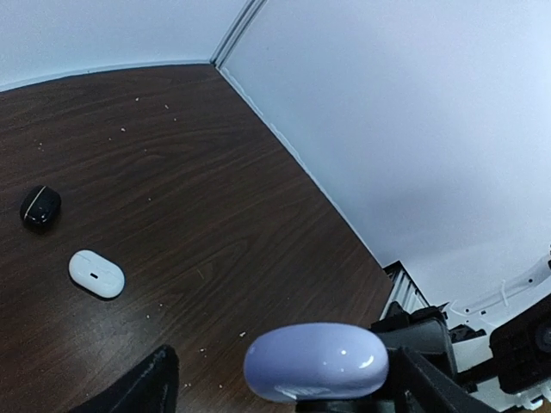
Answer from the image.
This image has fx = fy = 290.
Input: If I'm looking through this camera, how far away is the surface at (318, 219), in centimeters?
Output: 57.7 cm.
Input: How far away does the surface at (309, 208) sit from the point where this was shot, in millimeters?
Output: 577 mm.
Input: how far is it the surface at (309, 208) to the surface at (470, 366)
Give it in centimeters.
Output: 46.7 cm.
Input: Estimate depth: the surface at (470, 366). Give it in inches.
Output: 4.9 in.
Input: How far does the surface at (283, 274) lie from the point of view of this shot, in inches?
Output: 17.7 in.
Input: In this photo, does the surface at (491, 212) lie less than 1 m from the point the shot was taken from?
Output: Yes.
